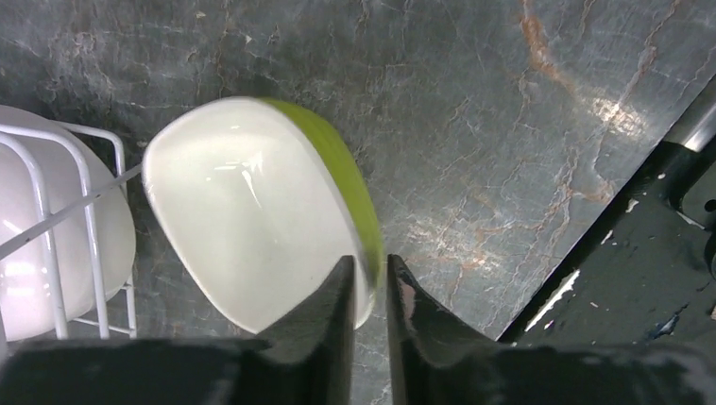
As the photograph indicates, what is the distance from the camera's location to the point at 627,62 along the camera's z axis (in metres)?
0.18

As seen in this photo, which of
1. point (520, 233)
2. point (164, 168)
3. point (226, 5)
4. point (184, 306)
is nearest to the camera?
point (164, 168)

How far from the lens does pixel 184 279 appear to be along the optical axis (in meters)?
0.24

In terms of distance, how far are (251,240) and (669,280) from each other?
0.21m

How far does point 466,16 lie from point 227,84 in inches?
4.56

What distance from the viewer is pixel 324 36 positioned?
0.620 ft

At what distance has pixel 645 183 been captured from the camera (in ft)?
0.64

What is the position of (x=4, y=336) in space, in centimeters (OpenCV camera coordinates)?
(-10.6, 4.0, 12.5)

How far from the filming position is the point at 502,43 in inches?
7.13

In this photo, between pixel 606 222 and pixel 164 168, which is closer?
pixel 164 168

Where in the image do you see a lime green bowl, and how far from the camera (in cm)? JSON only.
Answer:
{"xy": [252, 211], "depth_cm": 18.3}

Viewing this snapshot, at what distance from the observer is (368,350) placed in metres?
0.25

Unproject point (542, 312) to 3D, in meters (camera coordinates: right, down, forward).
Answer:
(0.104, 0.062, 0.224)

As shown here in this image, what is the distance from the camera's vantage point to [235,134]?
167 mm

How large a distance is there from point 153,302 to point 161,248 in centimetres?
3.9

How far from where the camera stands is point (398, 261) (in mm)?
135

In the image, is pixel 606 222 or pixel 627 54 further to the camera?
pixel 606 222

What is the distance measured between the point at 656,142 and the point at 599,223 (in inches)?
1.83
